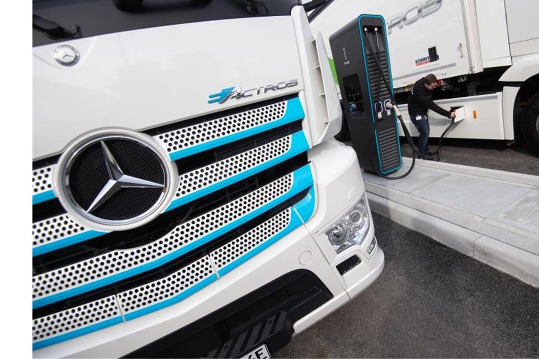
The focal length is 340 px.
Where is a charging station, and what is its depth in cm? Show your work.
Location: (367, 91)
Endpoints: (356, 18), (381, 174)
Apparent size = √((381 − 356)² + (174 − 18)²) = 158 px
Actual size ≈ 210.1 cm
Distance = focal length × actual size ÷ apparent size = 340 × 210.1 ÷ 158 = 452.1 cm
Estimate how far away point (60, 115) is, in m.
1.512
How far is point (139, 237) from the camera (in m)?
1.679
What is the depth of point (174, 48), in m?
1.663
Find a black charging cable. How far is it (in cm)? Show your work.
Location: (396, 113)
Endpoints: (365, 29), (399, 178)
Apparent size = √((399 − 365)² + (178 − 29)²) = 153 px
Actual size ≈ 199.9 cm
Distance = focal length × actual size ÷ apparent size = 340 × 199.9 ÷ 153 = 444.2 cm
